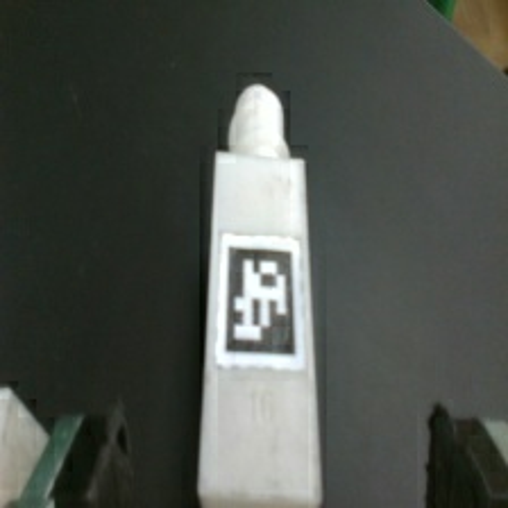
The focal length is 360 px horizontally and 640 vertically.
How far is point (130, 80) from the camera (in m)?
0.173
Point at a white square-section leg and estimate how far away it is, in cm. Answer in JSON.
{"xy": [257, 295], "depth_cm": 10.5}
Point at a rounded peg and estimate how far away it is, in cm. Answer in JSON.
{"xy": [259, 109], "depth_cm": 13.6}
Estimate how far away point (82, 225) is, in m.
0.146
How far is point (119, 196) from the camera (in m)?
0.151
